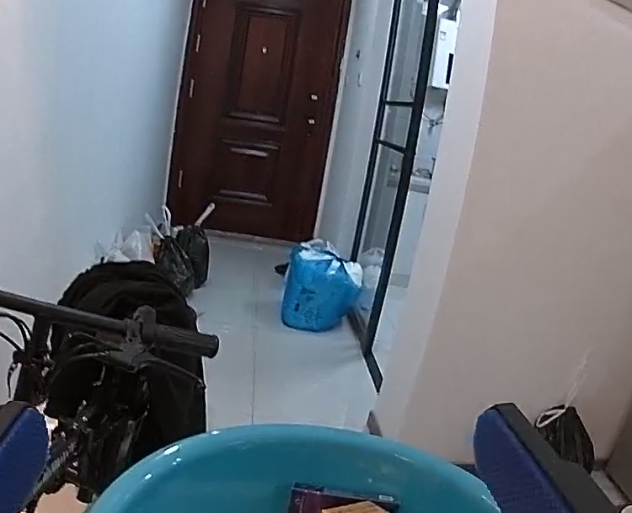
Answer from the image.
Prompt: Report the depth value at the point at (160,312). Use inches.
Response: roughly 38.6 in

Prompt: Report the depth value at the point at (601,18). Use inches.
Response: roughly 48.9 in

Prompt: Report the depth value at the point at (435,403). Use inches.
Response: roughly 60.7 in

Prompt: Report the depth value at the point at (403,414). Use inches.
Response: roughly 61.1 in

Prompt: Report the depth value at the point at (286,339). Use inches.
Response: roughly 97.6 in

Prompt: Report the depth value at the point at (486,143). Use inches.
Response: roughly 52.2 in

